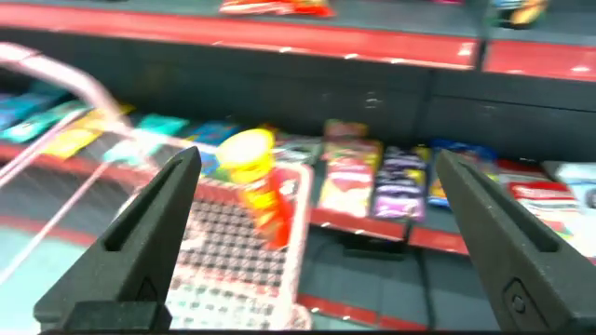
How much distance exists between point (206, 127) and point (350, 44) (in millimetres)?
610

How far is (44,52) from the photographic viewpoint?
989 mm

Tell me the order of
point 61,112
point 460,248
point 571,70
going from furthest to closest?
1. point 61,112
2. point 460,248
3. point 571,70

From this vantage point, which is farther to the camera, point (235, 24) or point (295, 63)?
point (295, 63)

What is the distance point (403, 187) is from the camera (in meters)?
0.744

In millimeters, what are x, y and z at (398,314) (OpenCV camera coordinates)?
(313, 439, 933)

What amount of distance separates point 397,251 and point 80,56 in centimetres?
123.7

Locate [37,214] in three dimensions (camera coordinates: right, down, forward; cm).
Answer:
(-114.5, 18.2, 132.8)

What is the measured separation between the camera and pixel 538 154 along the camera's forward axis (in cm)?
81.0

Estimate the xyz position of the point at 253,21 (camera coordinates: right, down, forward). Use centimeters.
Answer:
(-6.8, -23.9, 47.5)

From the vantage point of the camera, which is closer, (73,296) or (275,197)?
(73,296)

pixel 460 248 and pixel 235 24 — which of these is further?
pixel 460 248

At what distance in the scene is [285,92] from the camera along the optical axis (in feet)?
2.864

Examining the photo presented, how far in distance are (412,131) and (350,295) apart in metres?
0.550

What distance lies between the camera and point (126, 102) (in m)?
1.060

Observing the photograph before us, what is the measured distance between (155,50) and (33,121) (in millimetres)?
513

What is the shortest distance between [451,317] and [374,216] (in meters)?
0.504

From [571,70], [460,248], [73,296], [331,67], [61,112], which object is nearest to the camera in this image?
[73,296]

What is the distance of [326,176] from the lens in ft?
2.600

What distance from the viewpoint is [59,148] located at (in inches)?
35.17

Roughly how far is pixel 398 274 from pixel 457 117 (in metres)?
0.543

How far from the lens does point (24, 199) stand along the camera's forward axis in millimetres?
1383

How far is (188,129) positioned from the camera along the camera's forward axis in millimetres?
957
